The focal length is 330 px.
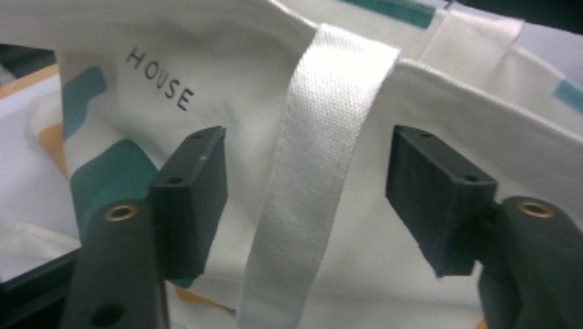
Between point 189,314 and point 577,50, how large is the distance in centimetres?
63.1

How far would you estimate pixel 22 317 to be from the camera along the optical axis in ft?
0.203

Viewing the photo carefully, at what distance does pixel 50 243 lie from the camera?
23.8 cm

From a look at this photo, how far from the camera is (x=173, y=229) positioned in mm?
77

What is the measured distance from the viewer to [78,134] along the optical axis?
200 mm

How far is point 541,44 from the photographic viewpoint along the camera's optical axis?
0.502 metres

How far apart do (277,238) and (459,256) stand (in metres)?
0.046

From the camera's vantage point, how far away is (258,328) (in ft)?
0.342

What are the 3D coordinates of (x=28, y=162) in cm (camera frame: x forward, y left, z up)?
(29.4, 23.9, 0.1)

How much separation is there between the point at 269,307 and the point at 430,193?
0.186 feet

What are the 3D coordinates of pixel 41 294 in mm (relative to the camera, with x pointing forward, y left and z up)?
(66, 51, -27)

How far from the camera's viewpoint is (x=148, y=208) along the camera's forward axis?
0.073m

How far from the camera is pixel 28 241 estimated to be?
9.39 inches

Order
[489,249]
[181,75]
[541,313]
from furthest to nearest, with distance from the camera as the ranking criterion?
[181,75]
[489,249]
[541,313]

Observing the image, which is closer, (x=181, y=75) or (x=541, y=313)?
(x=541, y=313)

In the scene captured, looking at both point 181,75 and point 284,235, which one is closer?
point 284,235

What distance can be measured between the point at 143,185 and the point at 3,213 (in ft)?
0.558

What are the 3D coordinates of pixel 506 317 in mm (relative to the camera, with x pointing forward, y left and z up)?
(67, -43, -31)

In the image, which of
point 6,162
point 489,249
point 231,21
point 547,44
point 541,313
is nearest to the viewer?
point 541,313

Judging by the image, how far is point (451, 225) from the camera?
3.06 inches

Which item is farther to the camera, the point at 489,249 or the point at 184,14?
the point at 184,14

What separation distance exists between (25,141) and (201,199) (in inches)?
12.88

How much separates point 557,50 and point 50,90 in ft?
2.248
